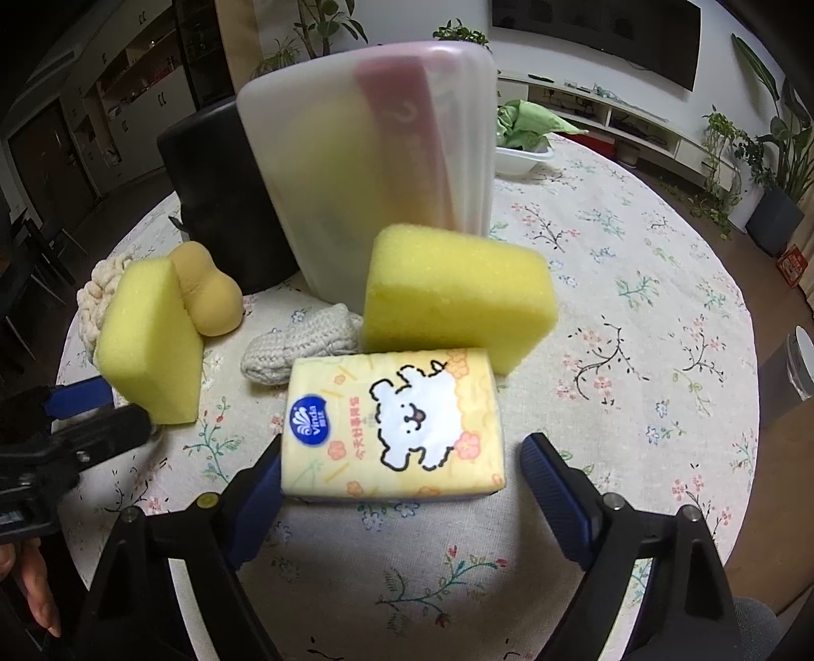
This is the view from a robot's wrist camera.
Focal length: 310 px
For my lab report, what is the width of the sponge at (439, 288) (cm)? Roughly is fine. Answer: about 4 cm
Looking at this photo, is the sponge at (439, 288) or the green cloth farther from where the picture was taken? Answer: the green cloth
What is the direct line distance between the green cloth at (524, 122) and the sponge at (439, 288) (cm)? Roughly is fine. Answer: about 26 cm
